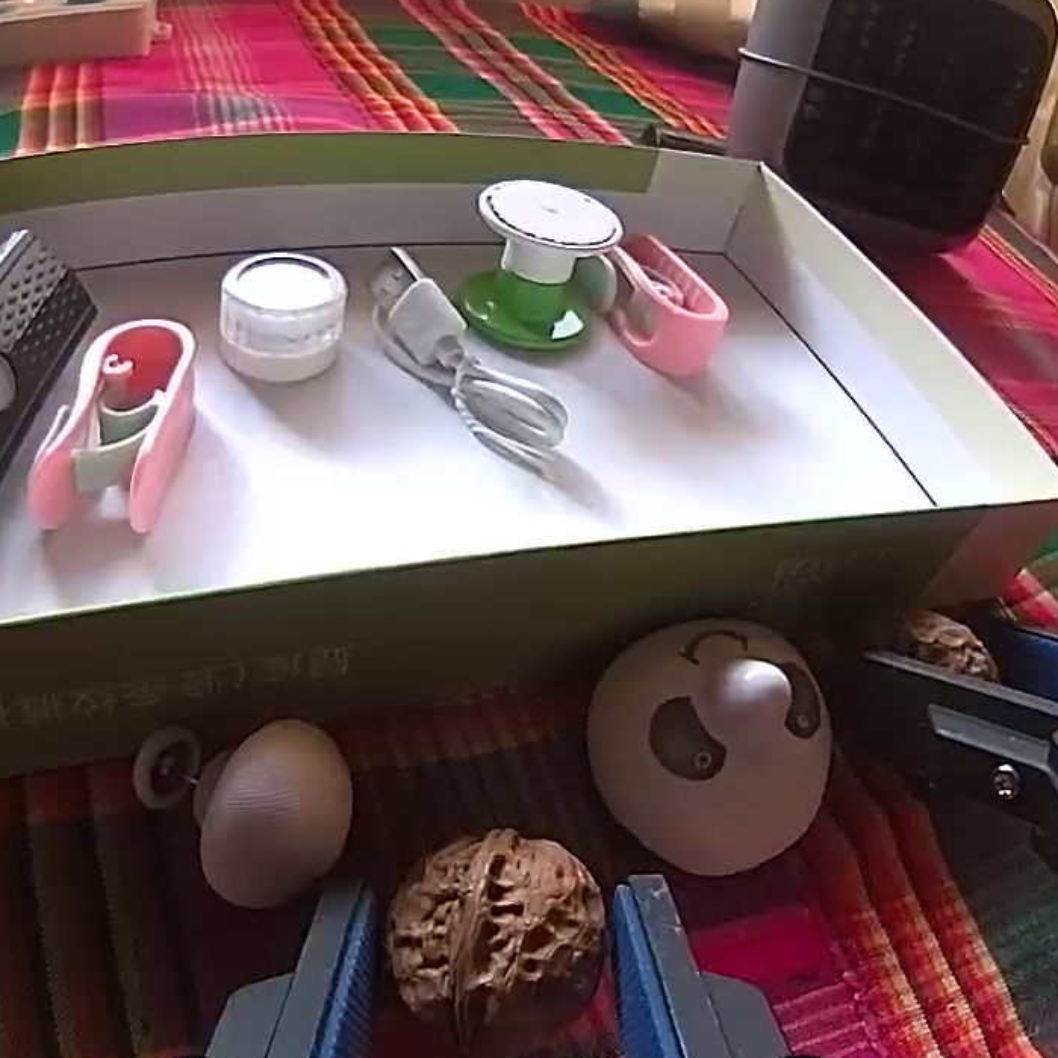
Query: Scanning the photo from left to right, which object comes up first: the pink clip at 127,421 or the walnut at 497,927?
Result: the pink clip
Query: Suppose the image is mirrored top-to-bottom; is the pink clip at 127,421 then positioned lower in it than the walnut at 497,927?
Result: yes
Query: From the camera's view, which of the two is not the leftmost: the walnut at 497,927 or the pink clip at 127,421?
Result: the walnut
